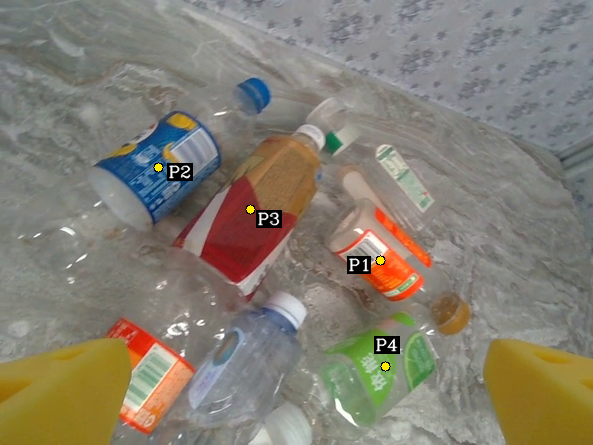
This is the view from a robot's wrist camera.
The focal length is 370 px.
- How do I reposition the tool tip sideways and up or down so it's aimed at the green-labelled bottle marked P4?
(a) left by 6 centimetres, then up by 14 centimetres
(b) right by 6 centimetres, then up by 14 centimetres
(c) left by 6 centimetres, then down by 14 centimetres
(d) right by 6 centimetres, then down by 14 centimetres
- d
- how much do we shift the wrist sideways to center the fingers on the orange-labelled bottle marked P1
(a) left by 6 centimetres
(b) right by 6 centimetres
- b
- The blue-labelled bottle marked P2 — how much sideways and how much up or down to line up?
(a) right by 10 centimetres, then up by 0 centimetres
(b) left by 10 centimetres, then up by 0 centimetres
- b
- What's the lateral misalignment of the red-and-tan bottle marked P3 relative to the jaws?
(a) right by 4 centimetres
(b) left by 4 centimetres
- b
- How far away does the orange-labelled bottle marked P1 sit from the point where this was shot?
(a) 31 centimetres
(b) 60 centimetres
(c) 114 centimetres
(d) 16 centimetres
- a
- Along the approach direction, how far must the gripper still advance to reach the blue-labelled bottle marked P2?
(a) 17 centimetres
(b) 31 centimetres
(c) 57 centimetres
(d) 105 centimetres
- a
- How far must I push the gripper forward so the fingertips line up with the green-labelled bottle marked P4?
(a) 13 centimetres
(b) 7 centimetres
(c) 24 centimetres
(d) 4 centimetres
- a
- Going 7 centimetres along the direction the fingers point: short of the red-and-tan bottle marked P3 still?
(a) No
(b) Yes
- b
